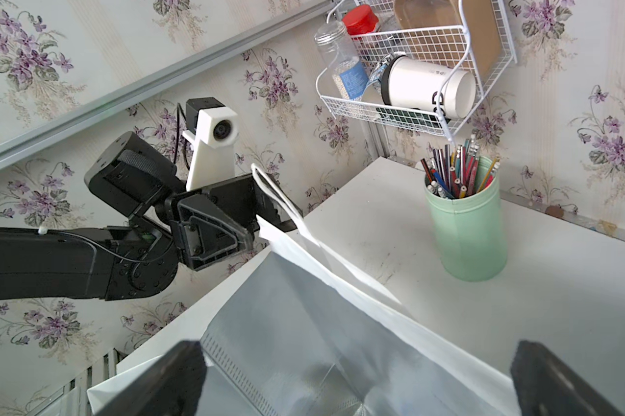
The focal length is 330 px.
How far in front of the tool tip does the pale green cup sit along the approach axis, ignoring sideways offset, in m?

Approximately 0.315 metres

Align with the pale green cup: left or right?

Right

